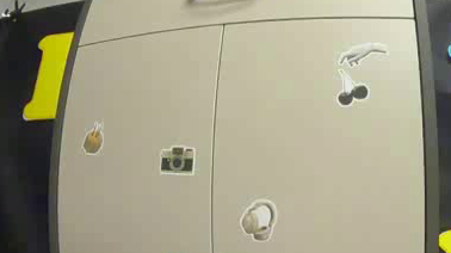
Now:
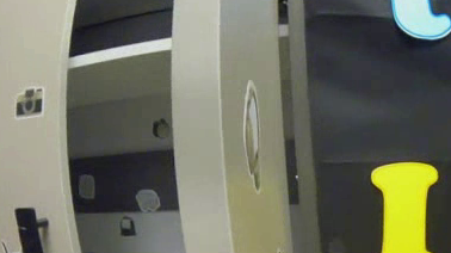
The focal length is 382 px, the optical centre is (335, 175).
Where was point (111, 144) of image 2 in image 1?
hidden
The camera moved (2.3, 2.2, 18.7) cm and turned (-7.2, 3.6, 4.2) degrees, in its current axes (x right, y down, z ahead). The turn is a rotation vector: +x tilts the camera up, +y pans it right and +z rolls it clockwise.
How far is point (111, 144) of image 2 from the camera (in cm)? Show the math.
Same point in image 1: hidden, so can't triangulate
Estimated depth ≈ 59.7 cm
